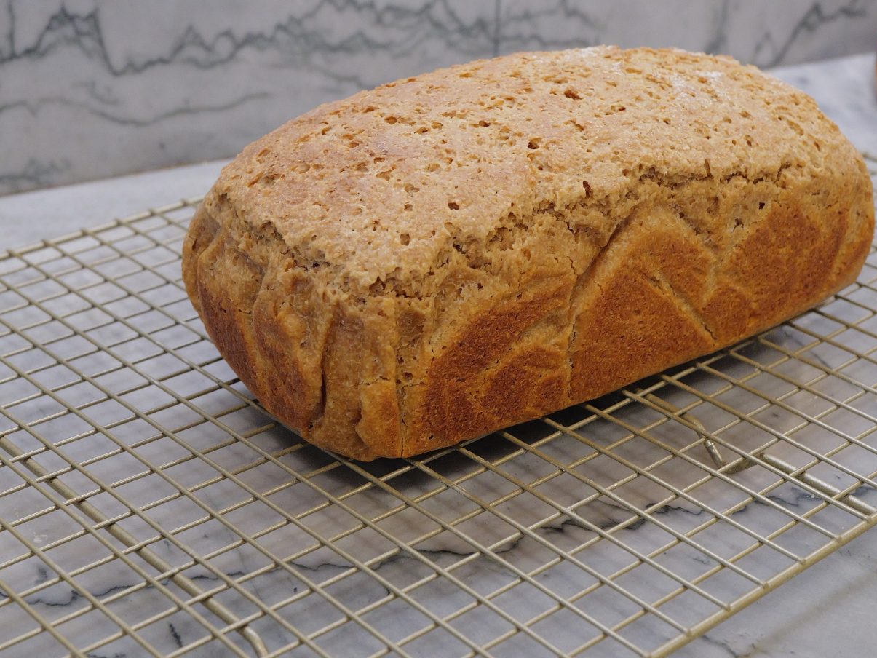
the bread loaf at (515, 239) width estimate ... 11.2 centimetres
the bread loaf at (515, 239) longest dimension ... 21.5 centimetres
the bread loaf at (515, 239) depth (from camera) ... 56.5 centimetres
